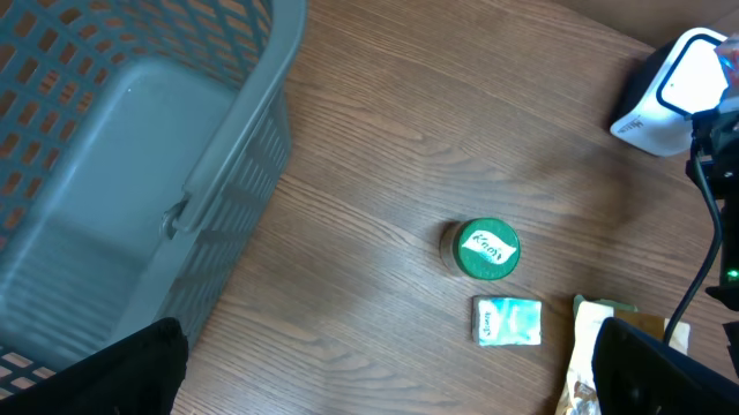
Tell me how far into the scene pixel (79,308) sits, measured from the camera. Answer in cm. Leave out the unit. 42.0
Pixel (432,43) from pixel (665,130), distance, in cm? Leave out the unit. 30.4
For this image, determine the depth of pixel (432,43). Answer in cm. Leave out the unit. 50.0
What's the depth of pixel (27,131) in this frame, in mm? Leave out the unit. 373
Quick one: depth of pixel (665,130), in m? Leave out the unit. 0.444
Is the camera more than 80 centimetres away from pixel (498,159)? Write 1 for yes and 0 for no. 0
